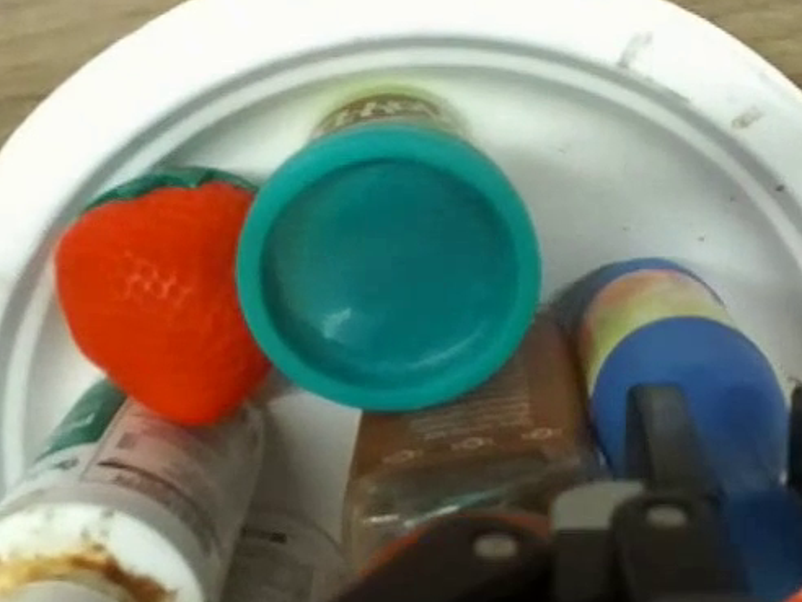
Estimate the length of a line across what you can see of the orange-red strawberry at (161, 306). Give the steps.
Actual span ≈ 4.3 cm
Edge pixels: (150, 190), (172, 422)
Span in pixels = √((172 − 150)² + (422 − 190)²) = 233 px
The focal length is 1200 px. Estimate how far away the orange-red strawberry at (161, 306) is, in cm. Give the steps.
Distance from the camera = focal length × actual span / span in pixels = 1200 × 4.3 / 233 = 22.1 cm
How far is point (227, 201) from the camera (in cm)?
21.8
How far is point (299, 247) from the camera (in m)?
0.20
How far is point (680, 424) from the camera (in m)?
0.15
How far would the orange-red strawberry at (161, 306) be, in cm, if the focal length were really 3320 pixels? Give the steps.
Distance from the camera = focal length × actual span / span in pixels = 3320 × 4.3 / 233 = 61.3 cm
